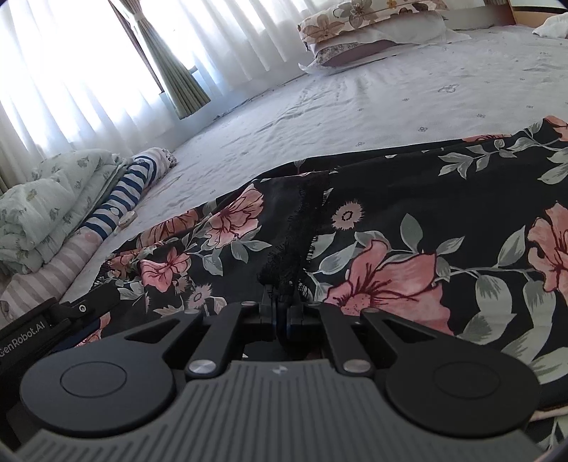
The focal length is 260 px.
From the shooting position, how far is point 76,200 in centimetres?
60.9

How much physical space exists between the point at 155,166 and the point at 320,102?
2.132 feet

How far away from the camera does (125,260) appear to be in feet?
1.179

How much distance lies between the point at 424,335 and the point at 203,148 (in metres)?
1.004

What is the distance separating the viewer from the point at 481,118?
237 millimetres

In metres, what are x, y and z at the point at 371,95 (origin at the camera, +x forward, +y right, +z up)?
(0.498, 0.192, 0.278)

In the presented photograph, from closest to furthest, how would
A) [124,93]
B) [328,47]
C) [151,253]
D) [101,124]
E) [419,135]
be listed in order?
[419,135] < [151,253] < [328,47] < [101,124] < [124,93]

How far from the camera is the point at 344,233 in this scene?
0.643 ft

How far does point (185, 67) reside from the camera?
1498 millimetres

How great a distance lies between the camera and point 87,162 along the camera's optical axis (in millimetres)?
648

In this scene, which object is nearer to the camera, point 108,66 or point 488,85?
point 488,85

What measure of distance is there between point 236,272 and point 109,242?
1.873 feet

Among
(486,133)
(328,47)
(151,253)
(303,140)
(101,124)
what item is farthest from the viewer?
(101,124)

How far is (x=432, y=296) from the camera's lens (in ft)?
0.407

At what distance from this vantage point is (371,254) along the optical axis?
0.555ft

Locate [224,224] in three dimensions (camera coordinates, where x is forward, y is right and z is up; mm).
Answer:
(283, -61, 1)

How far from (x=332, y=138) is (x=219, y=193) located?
20.0 cm

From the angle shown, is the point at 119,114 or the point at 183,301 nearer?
the point at 183,301

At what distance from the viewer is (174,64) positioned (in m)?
1.444

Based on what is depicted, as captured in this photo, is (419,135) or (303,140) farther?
(303,140)

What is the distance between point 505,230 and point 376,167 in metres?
0.135

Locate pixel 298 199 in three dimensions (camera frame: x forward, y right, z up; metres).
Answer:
(0.255, 0.016, 0.025)

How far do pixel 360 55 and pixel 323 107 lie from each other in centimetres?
64.2
